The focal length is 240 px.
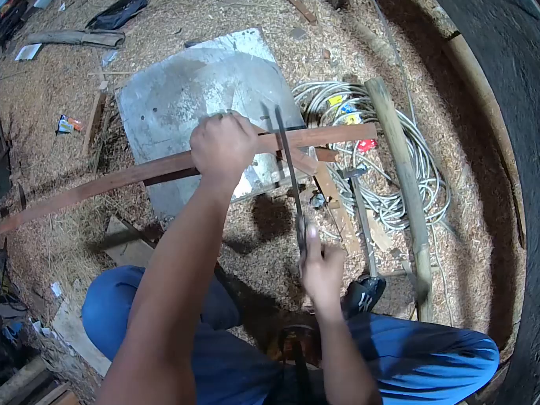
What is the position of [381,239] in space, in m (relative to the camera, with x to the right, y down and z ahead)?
(0.299, 0.094, 0.594)

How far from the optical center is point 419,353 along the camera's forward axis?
1.090 ft

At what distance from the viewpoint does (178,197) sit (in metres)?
0.41

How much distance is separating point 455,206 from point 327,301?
0.53m

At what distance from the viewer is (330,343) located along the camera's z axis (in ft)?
1.06

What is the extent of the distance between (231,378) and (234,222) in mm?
385

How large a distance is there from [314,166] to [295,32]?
0.46 metres

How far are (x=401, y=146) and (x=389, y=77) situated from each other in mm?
235

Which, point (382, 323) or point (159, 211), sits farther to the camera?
point (382, 323)

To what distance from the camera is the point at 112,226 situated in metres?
0.60

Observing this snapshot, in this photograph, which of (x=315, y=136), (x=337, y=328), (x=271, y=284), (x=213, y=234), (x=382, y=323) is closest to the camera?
(x=213, y=234)

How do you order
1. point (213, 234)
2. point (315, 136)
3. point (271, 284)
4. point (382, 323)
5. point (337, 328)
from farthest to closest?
1. point (271, 284)
2. point (382, 323)
3. point (315, 136)
4. point (337, 328)
5. point (213, 234)

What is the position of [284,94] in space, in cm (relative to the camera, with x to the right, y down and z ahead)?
(2.8, -19.8, 41.3)

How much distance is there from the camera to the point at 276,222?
61.5 cm

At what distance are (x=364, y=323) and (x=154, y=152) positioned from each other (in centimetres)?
60.9

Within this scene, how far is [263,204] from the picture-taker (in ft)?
1.99

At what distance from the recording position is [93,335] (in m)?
0.20

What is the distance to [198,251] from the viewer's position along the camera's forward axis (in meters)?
0.24

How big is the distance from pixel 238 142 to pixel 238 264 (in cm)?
40.2

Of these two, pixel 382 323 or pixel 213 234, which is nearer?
pixel 213 234

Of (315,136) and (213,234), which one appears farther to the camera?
(315,136)

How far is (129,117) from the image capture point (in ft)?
1.25

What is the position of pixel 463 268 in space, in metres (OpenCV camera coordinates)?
(0.628, 0.194, 0.576)
